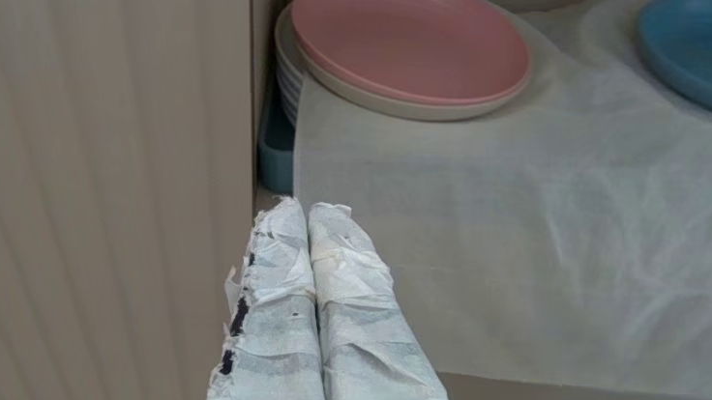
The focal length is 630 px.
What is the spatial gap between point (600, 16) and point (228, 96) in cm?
40.6

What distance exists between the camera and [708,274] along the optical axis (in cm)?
54.7

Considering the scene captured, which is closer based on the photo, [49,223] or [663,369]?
[49,223]

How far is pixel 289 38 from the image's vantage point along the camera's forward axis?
0.550 m

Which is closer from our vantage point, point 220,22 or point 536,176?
point 220,22

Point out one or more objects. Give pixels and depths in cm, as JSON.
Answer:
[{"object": "blue container", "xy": [275, 149], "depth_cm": 51.4}]

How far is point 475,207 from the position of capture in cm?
51.2

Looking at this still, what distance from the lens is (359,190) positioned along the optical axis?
50.4cm

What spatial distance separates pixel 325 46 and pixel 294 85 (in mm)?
39

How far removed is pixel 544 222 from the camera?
0.518m

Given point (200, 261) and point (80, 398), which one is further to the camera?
point (80, 398)

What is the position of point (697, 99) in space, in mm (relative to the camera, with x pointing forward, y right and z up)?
(552, 262, 76)

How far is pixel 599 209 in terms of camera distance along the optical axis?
1.691 feet

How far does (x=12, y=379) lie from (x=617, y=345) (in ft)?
1.983

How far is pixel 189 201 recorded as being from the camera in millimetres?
477

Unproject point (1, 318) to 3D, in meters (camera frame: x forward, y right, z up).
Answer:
(0.564, -0.342, -0.113)

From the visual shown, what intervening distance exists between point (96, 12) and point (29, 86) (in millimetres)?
78

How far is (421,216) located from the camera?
0.513 meters
